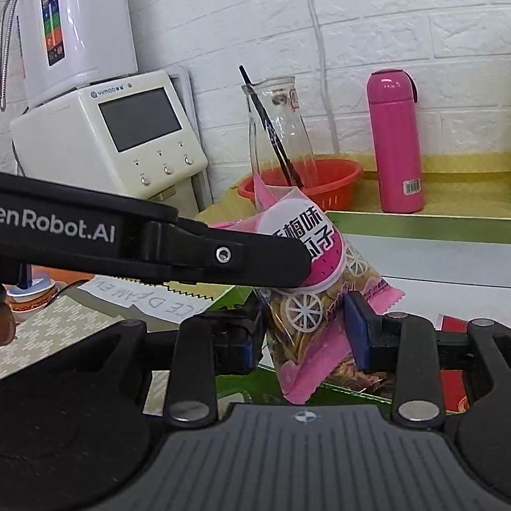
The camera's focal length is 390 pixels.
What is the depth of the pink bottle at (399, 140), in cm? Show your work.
True size: about 6.2 cm
Endpoints: (373, 143), (418, 138)
Size in pixels = sqrt((418 - 373)^2 + (143 - 138)^2) = 45 px
Distance from the camera = focal length * true size / size in pixels = 390 * 6.2 / 45 = 53.7 cm
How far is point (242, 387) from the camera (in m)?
0.202
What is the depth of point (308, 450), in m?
0.047
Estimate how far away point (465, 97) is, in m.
0.525
